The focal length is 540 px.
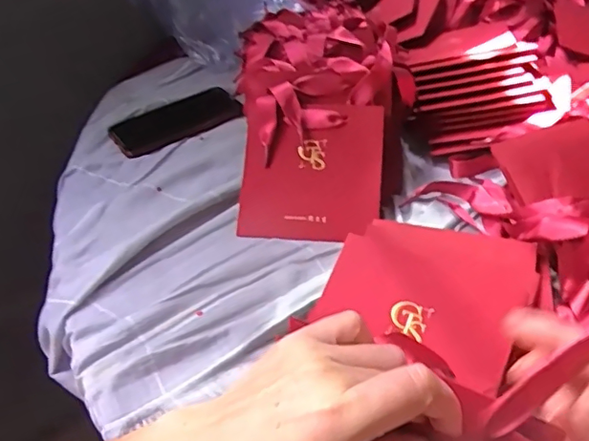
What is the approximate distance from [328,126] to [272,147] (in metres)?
0.061

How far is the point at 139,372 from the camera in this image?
1.368 ft

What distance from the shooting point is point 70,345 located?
0.451m

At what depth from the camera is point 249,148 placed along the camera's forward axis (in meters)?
0.559

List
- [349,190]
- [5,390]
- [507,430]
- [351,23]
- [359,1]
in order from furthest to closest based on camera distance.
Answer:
[5,390], [359,1], [351,23], [349,190], [507,430]

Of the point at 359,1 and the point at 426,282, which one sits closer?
the point at 426,282

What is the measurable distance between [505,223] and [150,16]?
2.015 ft

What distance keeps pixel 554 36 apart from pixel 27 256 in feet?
2.885

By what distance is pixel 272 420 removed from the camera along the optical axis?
219 mm

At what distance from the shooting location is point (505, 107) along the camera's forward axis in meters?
0.578

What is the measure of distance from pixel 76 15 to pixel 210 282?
21.36 inches

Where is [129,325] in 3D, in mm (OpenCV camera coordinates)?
(-140, 89, 454)

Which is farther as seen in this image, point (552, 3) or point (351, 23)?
point (552, 3)

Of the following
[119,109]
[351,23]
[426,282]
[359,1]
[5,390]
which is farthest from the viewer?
[5,390]

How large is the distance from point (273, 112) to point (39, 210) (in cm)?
52.7

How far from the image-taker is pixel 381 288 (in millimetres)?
409

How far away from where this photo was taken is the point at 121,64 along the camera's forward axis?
2.980 ft

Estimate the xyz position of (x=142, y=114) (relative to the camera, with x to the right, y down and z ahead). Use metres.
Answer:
(-0.197, -0.139, 0.697)

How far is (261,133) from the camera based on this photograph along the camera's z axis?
0.545 m

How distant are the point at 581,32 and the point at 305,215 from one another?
52.0cm

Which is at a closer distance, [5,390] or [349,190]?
[349,190]

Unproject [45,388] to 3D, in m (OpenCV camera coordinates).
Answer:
(-0.474, 0.319, 1.016)

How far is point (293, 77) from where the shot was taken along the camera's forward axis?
562 millimetres
